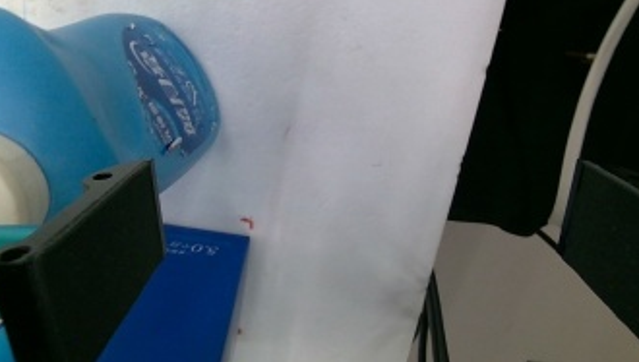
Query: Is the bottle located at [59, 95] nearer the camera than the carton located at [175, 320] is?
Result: yes
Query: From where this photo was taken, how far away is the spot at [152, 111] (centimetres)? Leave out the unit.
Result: 17.3
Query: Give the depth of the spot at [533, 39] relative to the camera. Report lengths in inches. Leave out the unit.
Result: 14.4
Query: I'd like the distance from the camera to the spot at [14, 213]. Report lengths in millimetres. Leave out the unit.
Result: 100
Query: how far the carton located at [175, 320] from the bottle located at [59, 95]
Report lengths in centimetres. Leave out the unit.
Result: 13.5
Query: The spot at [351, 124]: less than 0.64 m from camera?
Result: yes
